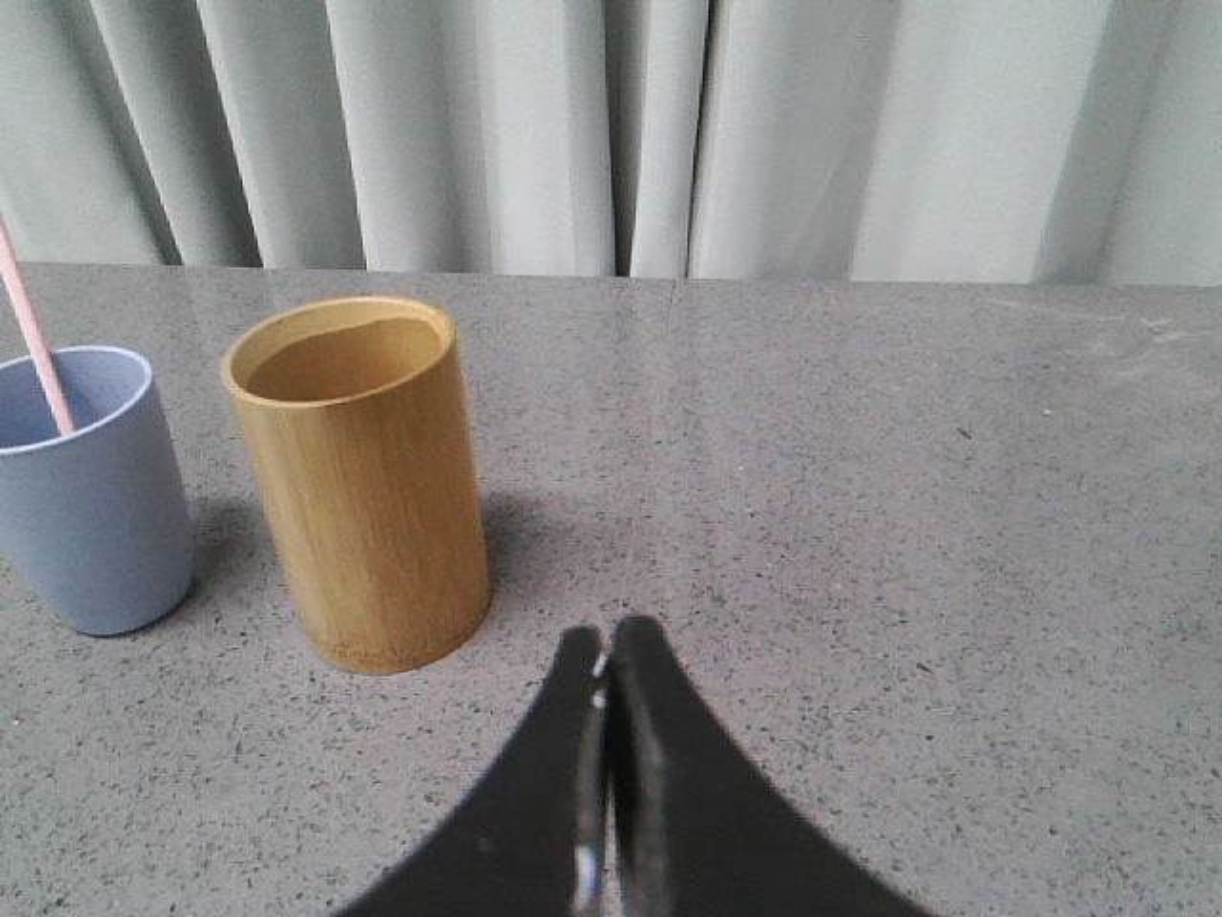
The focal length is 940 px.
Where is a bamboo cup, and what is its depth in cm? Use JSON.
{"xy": [375, 405], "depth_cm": 30.9}
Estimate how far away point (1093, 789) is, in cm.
32.3
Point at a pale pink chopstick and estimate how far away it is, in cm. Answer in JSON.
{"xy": [48, 381], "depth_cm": 37.9}
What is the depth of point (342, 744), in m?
0.35
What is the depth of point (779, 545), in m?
0.43
